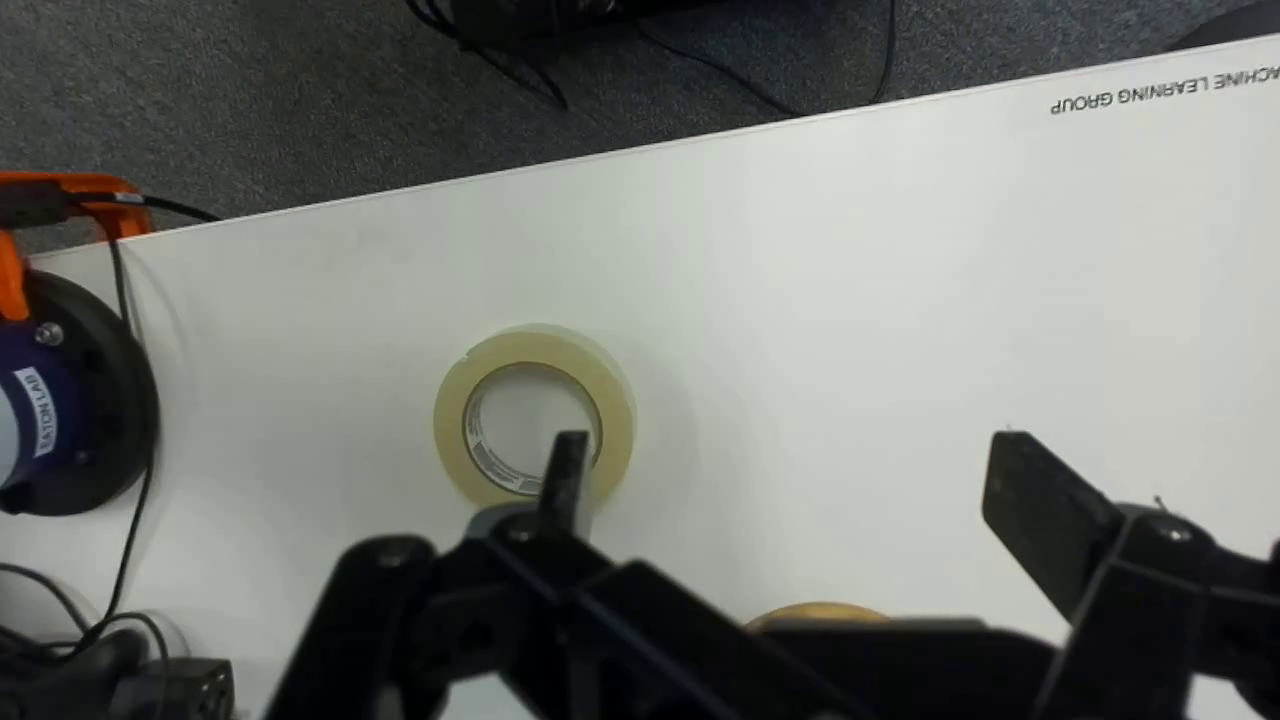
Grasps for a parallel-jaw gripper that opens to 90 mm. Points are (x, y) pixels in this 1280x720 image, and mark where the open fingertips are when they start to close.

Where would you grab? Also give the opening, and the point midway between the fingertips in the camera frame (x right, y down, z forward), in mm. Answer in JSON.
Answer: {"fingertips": [[447, 347], [510, 391]], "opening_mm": 45, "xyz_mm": [-96, 4, 432]}

